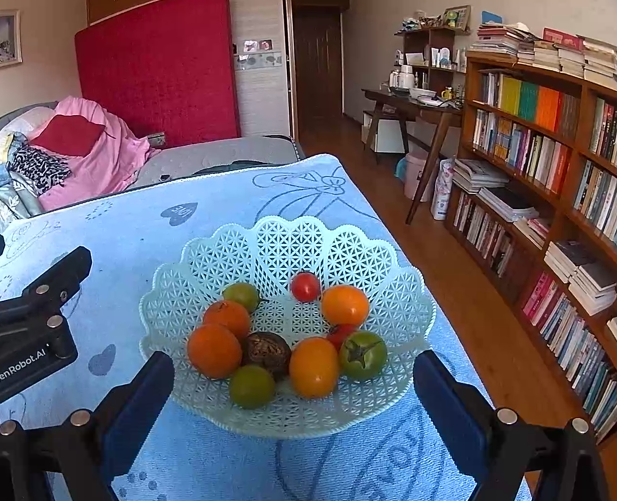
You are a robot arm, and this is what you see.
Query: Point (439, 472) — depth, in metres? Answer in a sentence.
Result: The z-distance from the camera to point (439, 472) is 0.144 metres.
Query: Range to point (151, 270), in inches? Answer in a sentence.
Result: In camera coordinates, point (151, 270) has a depth of 12.9 inches.
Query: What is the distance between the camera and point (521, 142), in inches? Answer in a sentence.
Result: Point (521, 142) sits 43.4 inches from the camera.
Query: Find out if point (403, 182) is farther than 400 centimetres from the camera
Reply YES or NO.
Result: NO
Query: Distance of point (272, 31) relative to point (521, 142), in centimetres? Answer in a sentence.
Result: The segment joining point (521, 142) and point (272, 31) has a length of 284.2 centimetres.
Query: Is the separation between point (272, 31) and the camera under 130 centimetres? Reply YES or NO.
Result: NO
